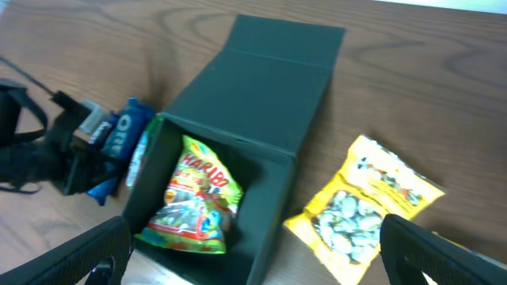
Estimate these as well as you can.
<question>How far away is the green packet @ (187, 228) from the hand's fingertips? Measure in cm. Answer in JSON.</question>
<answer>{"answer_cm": 30.6}</answer>
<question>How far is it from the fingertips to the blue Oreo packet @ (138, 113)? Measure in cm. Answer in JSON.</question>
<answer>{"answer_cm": 40.7}</answer>
